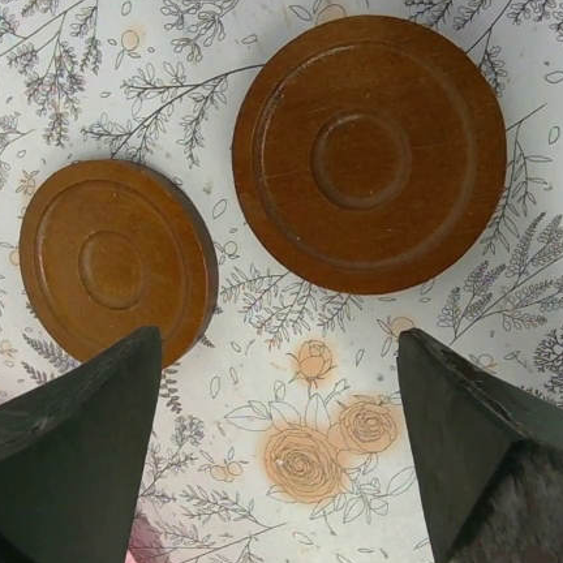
Query: how much to nudge the hand left or right for the brown saucer near (370,137)
A rough figure will do. Say it as you would aloud.
Result: four centimetres to the right
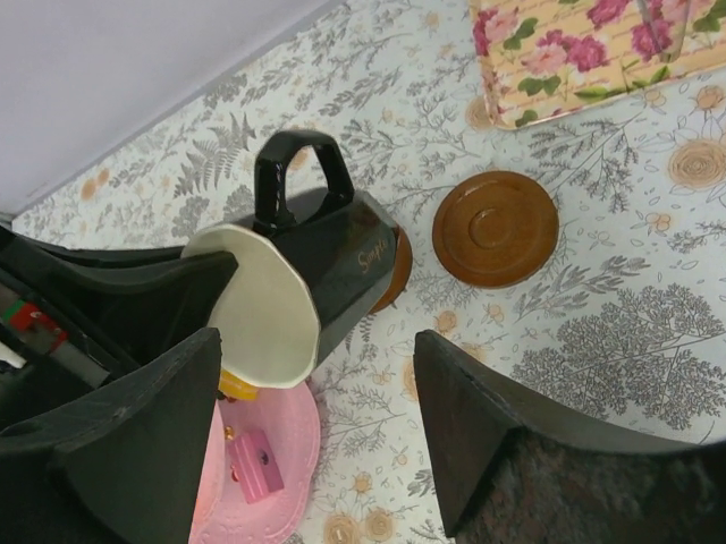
Query: how much to nudge the hand left or right for the brown saucer near (496,218)
A rough figure will do. Say it as you would aloud.
Result: sixteen centimetres to the right
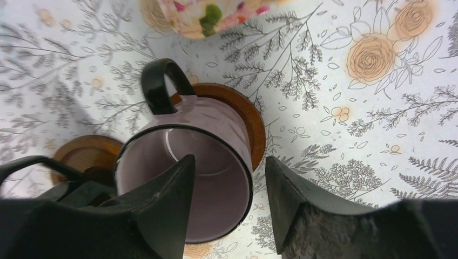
Query: how much to nudge the hand left or right for the handle near (162,67)
A rough figure will do. Say it as you would aloud.
Result: four centimetres to the left
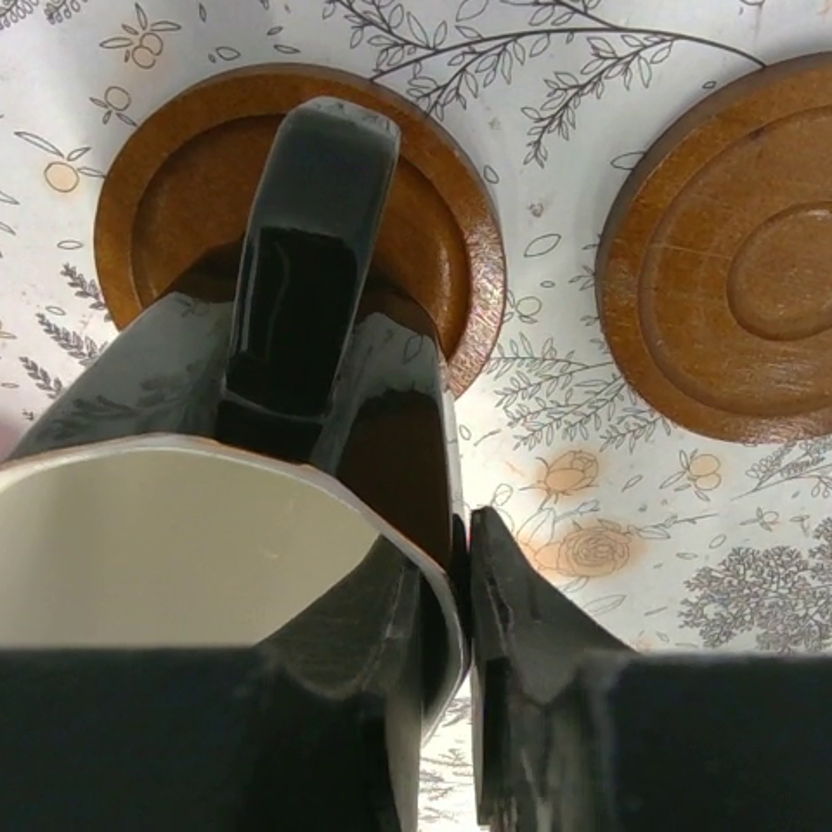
Query: how much to nudge the hand left or right for the brown saucer near (815,229)
A rough figure will do. Say it as you would aloud.
Result: ten centimetres to the right
